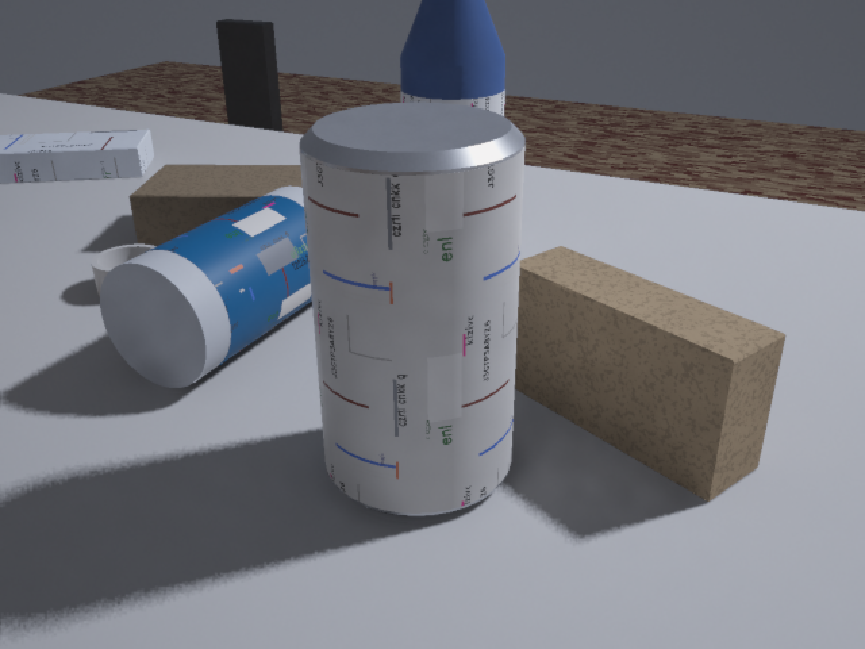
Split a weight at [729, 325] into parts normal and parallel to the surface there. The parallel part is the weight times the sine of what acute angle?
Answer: 0 degrees
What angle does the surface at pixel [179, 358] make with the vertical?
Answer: 0 degrees
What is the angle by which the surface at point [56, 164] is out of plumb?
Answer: 0 degrees
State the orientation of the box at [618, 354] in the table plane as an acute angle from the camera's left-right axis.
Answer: 51 degrees
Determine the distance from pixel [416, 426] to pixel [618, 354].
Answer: 8cm
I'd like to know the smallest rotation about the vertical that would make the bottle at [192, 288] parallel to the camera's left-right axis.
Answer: 63 degrees
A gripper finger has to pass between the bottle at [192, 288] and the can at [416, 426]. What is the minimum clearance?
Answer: 6cm
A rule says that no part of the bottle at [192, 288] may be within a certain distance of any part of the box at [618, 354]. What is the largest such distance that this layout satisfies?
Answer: 10cm
